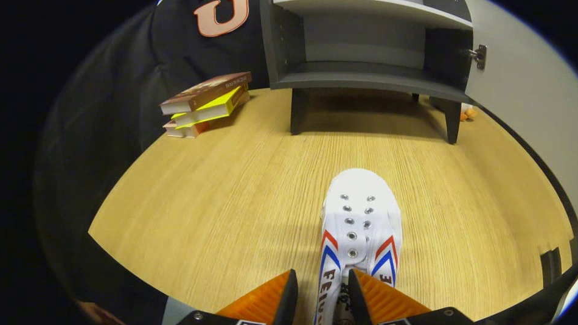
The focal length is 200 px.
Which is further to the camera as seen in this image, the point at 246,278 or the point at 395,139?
the point at 395,139

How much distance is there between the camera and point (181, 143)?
1.484 ft

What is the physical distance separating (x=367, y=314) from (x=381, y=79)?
0.34 meters

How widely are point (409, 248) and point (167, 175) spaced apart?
17.01 inches

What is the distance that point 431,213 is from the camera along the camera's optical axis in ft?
0.62

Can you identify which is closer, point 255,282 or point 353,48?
point 255,282

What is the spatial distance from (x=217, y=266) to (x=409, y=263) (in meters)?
0.21

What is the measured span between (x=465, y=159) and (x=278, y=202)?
0.33 meters

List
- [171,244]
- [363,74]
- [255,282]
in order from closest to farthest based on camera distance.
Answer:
[255,282], [171,244], [363,74]

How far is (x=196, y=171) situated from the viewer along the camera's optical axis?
13.41 inches

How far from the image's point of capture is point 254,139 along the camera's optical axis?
388 millimetres

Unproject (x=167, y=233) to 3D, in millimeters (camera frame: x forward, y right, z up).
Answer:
(242, -189, -109)

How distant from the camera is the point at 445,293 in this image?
0.357ft

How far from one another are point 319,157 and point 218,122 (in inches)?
12.91

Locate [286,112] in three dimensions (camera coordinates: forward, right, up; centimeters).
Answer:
(46.7, -0.9, 13.9)

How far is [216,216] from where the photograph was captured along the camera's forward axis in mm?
250

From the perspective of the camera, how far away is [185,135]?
473mm

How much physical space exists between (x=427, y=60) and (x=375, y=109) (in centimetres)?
24.7

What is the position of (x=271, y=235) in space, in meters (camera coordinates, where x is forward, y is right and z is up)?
(0.215, -0.023, -0.094)

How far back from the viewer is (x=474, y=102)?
207 millimetres

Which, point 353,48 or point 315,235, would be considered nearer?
point 315,235

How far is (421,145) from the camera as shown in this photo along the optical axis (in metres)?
0.30

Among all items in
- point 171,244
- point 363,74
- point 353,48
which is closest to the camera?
point 171,244
